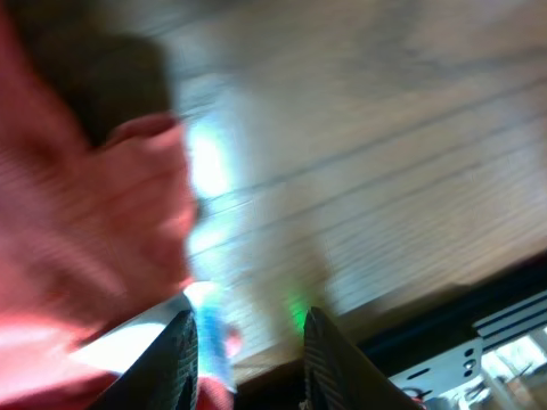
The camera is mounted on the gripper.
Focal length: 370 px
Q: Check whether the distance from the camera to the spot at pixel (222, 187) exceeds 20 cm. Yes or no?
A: no
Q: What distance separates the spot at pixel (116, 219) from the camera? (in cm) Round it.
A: I'd say 12 cm.
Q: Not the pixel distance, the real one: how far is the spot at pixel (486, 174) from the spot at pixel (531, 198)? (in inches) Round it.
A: The distance is about 2 in.
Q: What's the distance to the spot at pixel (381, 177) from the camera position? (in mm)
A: Somewhere near 166 mm.
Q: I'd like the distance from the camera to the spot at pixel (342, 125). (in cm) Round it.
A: 14 cm.
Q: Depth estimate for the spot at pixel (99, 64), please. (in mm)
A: Close to 104 mm.
